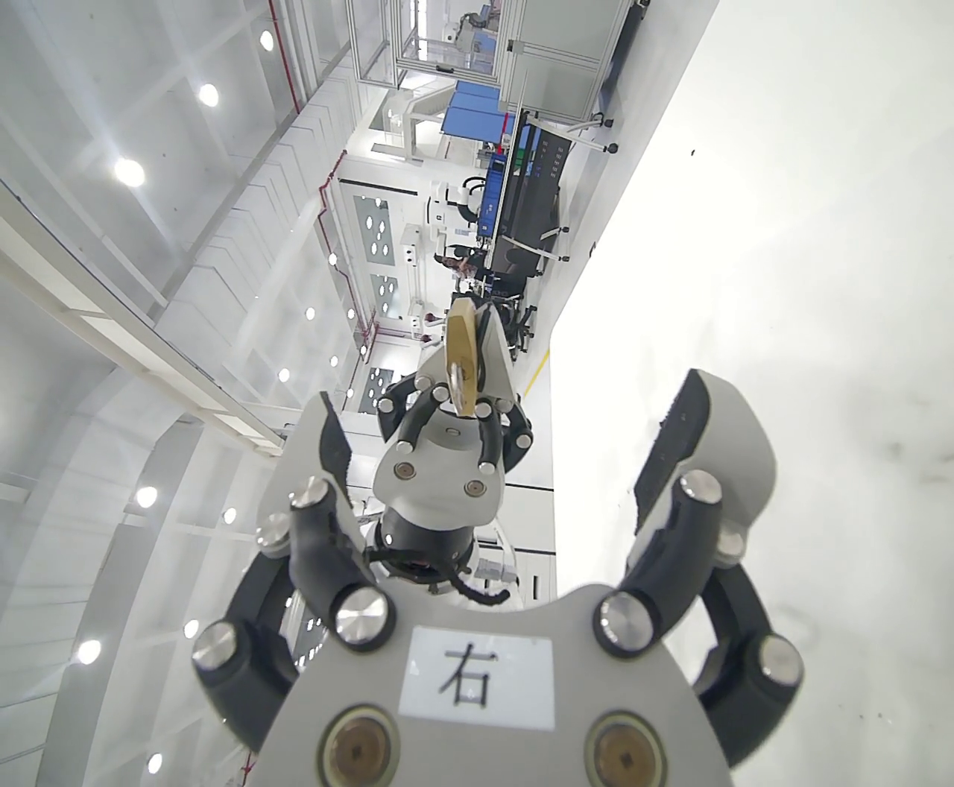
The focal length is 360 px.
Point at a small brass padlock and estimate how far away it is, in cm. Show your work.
Location: (461, 351)
Opposite edges: (461, 298), (461, 415)
Apparent span = 415 − 298 = 117 px
Real span ≈ 5.5 cm
Distance = focal length × real span ÷ apparent span = 360 × 5.5 ÷ 117 = 16.9 cm
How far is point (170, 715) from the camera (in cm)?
318.4
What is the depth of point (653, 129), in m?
1.903
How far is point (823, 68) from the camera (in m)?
0.166
